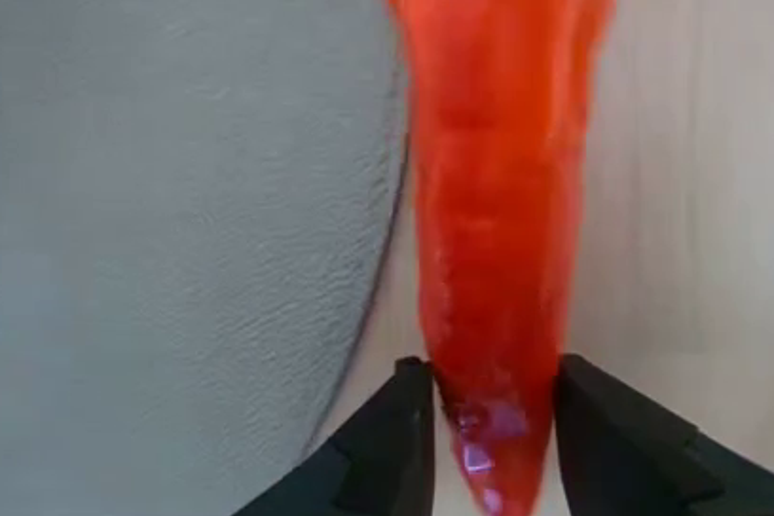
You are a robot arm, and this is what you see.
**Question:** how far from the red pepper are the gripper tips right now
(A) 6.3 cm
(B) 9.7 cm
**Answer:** (A)

